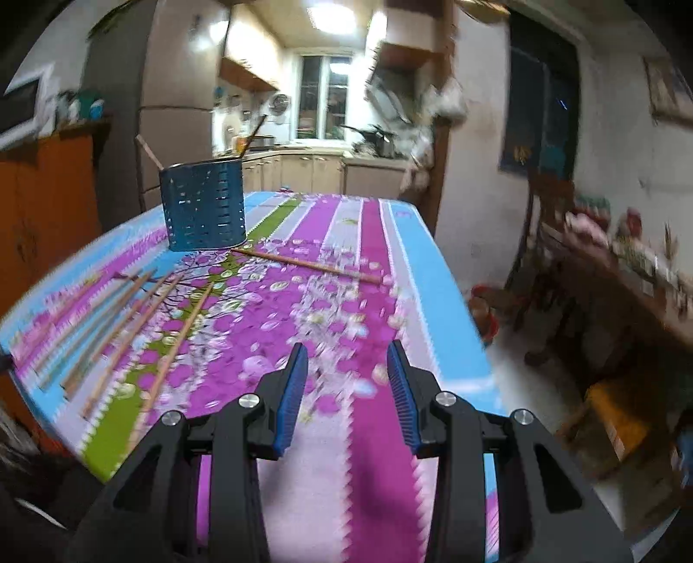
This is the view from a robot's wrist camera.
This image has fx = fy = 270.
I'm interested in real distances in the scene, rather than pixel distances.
* **range point (443,306) to point (231,126):** 307.1 cm
* **lens-to-point (234,251) distance:** 38.8 cm
* **straight-line distance point (234,251) to point (268,362):** 24.0 cm
